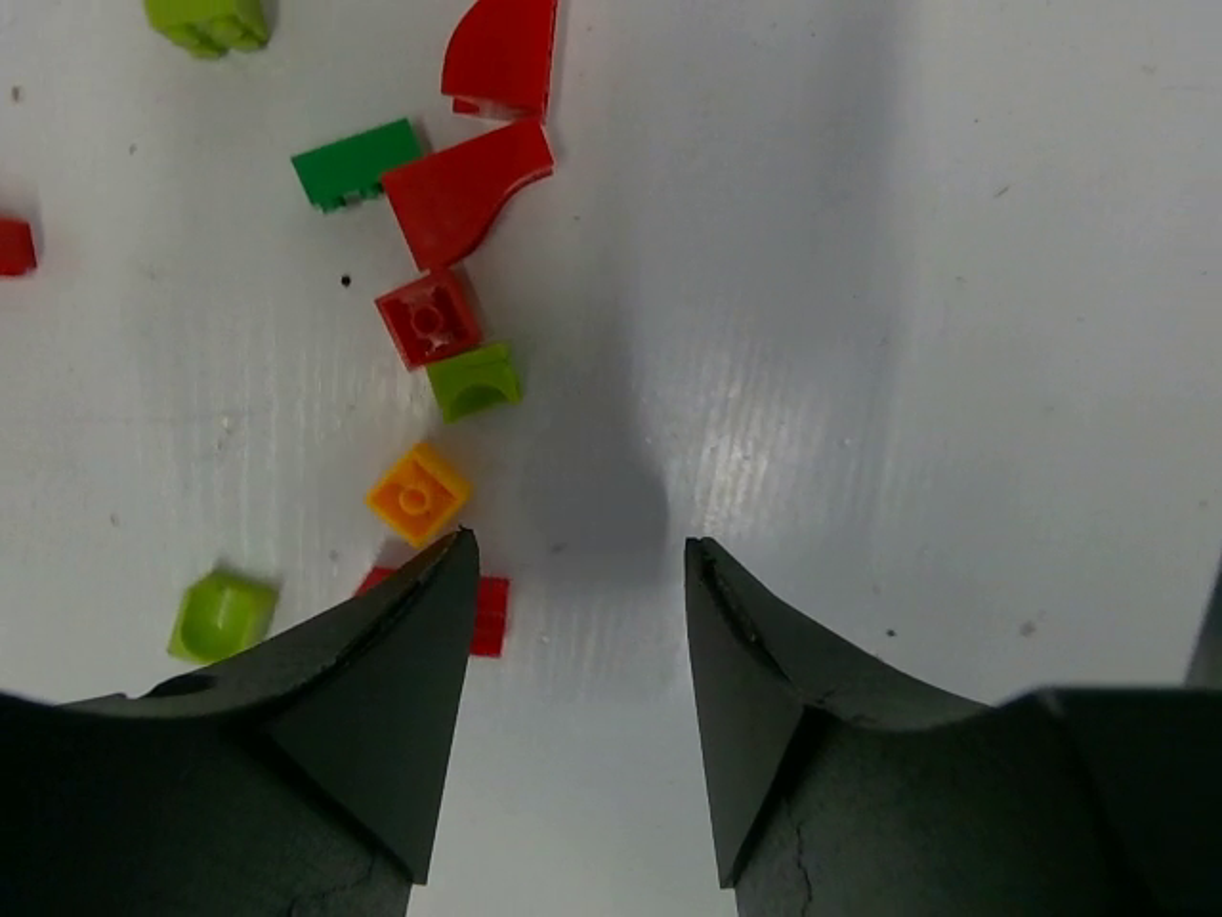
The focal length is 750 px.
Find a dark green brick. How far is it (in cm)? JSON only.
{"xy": [358, 165], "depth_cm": 14.5}
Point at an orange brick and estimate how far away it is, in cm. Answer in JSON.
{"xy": [419, 493], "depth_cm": 16.0}
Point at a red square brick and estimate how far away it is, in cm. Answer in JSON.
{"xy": [430, 318], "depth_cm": 15.2}
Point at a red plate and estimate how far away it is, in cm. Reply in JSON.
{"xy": [489, 616], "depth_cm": 16.8}
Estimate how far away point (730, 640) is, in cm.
9.4
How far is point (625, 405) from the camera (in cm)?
16.7
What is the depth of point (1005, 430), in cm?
17.4
